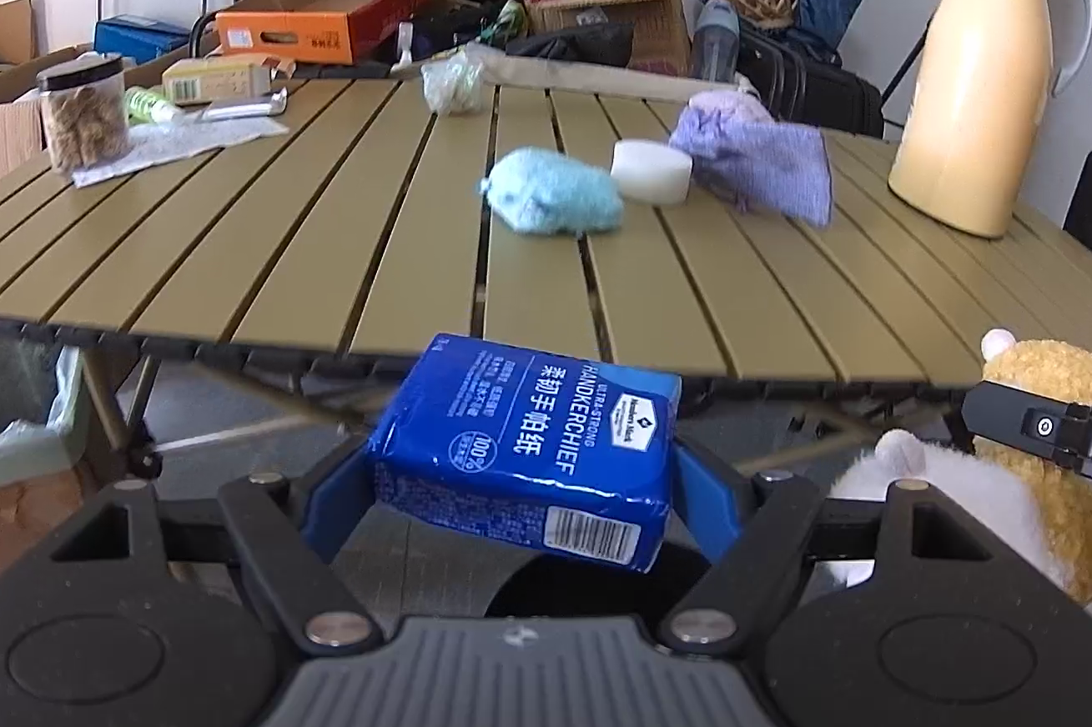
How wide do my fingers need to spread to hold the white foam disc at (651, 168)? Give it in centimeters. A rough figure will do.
6cm.
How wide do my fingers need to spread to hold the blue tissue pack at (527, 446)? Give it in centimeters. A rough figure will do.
7cm.
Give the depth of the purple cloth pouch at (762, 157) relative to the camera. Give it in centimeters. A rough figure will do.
43cm.
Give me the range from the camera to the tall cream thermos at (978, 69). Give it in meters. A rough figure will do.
0.42m.
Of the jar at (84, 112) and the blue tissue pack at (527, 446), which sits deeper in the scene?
The jar.
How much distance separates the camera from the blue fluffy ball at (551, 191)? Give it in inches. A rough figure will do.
14in.
